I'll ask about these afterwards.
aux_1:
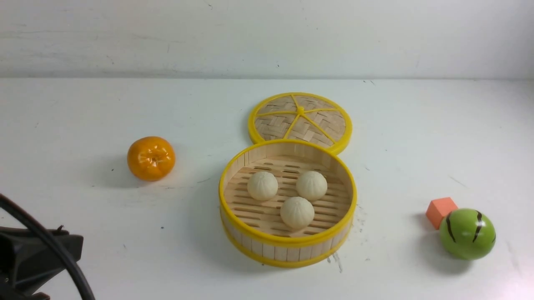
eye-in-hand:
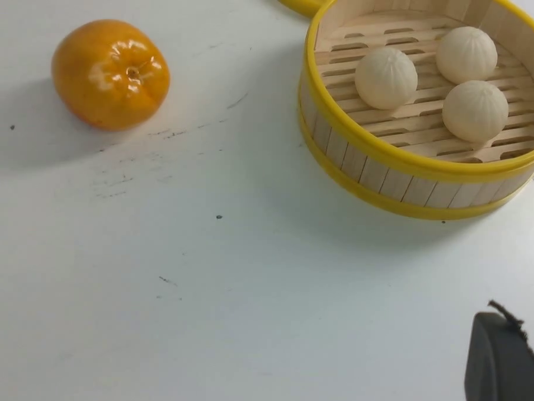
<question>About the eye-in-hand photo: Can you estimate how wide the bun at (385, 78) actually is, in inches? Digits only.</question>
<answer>1.9</answer>
